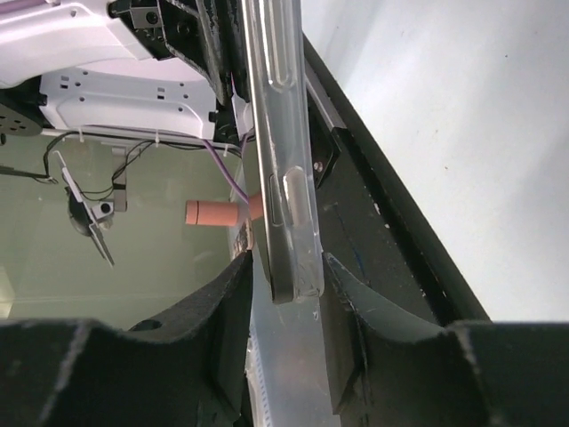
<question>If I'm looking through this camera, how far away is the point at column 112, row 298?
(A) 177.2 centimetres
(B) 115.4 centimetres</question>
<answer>(B)</answer>
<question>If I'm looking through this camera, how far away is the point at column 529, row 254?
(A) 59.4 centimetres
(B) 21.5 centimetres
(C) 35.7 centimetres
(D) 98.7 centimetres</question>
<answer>(B)</answer>
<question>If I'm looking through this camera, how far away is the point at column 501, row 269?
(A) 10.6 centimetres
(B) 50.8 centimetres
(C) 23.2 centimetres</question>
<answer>(C)</answer>
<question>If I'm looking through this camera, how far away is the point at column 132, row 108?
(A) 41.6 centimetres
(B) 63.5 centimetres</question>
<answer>(A)</answer>
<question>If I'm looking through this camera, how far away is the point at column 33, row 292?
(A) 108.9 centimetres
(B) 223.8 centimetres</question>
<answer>(A)</answer>
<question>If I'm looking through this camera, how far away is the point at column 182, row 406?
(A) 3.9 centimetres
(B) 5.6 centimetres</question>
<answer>(B)</answer>
